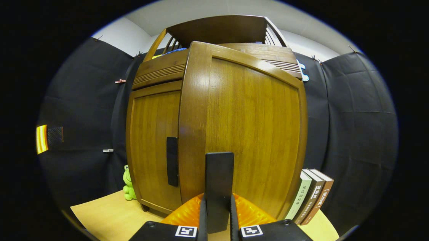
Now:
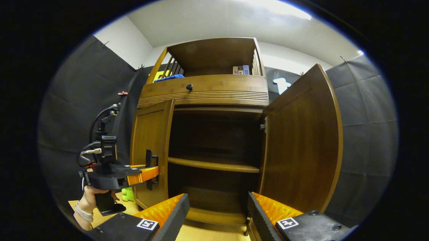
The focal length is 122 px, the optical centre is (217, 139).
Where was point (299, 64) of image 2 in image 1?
[308, 48]
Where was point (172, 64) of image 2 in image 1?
[171, 47]
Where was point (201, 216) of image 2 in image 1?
hidden
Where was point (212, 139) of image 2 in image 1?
hidden
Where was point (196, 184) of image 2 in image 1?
hidden
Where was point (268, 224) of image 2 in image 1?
on the gripper
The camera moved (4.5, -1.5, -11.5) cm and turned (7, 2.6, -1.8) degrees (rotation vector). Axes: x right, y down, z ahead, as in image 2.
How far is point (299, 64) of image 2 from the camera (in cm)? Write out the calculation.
Same point in image 1: (308, 48)
Lens distortion: too large to triangulate
Estimated depth ≈ 112.1 cm
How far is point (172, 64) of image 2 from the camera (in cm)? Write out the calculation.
Same point in image 1: (171, 47)
Lens distortion: too large to triangulate
Estimated depth ≈ 73.2 cm
